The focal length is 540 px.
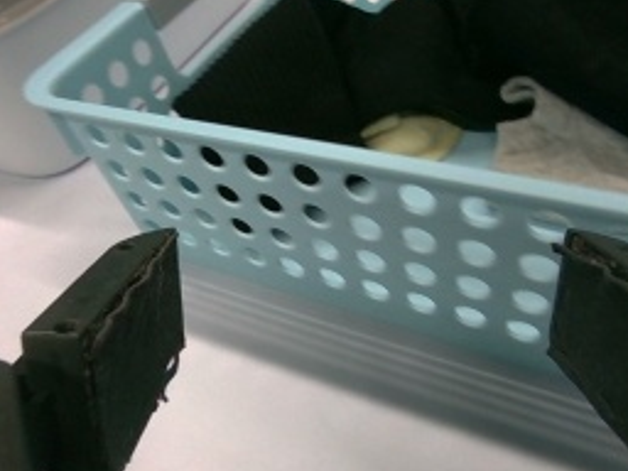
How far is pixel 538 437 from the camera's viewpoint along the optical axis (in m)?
0.152

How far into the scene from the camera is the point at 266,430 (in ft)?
0.548

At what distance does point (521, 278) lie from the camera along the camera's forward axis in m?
0.134

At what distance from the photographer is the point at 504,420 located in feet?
0.513

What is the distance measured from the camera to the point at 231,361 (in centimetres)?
18.6

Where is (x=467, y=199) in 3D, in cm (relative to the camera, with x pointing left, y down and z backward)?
(-3.5, -0.8, -12.1)

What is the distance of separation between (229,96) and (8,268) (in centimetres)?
12.3

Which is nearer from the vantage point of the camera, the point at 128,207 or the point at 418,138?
the point at 128,207

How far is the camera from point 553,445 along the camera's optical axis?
15.0 cm

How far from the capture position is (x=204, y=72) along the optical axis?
0.220m

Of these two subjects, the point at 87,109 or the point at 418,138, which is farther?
the point at 418,138

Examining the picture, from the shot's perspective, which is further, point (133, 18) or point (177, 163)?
point (133, 18)

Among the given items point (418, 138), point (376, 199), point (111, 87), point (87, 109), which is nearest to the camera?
point (376, 199)

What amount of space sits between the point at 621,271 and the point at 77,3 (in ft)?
0.818

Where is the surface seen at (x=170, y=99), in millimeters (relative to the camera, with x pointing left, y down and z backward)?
(59, -56, -219)

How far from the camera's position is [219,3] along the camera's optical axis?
270 mm

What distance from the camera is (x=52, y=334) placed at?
0.065m

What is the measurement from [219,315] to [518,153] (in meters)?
0.137

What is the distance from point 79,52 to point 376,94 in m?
0.118

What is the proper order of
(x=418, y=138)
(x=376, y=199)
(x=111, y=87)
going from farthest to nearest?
(x=418, y=138) → (x=111, y=87) → (x=376, y=199)

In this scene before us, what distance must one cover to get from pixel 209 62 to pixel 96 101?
65mm

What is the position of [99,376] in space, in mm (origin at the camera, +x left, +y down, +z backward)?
(27, 18, -67)

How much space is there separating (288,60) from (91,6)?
10.4 cm
